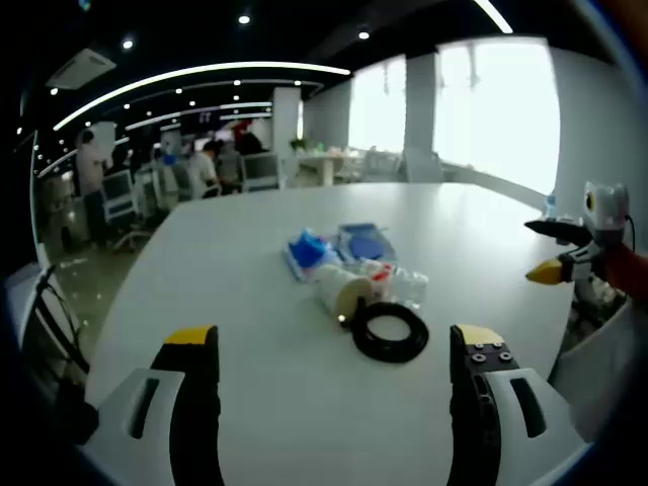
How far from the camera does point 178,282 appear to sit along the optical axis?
346mm

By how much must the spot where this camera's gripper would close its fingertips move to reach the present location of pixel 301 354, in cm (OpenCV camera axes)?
(-3.8, 10.1, 12.1)

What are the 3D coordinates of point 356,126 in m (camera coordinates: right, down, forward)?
(0.500, -2.324, 4.067)

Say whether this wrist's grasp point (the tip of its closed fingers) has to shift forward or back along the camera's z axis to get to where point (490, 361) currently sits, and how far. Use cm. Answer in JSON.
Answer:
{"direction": "back", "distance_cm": 6.2}

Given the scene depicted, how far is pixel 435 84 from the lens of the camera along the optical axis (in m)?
2.182

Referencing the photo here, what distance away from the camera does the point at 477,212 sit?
0.878 meters

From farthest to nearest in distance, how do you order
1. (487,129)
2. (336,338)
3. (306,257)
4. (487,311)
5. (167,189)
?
(167,189) → (487,129) → (306,257) → (487,311) → (336,338)

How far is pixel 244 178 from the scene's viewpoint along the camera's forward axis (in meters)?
2.160

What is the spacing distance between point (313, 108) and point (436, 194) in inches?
225.88

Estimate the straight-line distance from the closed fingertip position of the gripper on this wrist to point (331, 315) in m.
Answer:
0.203

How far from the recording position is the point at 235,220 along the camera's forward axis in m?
0.659

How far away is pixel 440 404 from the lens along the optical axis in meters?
0.168

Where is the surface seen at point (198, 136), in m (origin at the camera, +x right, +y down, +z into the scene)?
(-1.910, -1.437, 2.381)

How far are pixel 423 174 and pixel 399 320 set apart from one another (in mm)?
1489

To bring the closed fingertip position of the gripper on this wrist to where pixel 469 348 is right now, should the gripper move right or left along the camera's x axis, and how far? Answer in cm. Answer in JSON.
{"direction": "right", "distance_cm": 6.6}

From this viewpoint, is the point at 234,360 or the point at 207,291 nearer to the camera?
the point at 234,360

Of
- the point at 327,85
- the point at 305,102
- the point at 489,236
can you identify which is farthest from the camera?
the point at 305,102

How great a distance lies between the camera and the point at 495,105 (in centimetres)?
152.2

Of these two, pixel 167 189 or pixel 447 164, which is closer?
pixel 447 164

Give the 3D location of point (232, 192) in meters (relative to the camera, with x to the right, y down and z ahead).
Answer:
(-1.151, -0.505, 2.236)

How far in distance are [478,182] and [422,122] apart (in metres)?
1.275

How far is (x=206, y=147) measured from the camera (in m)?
1.986

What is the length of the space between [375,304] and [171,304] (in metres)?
0.356

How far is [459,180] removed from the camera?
7.281ft

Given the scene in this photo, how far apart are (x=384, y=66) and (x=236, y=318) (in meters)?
4.328

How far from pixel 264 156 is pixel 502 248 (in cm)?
218.0

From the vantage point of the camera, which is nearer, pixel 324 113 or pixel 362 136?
pixel 362 136
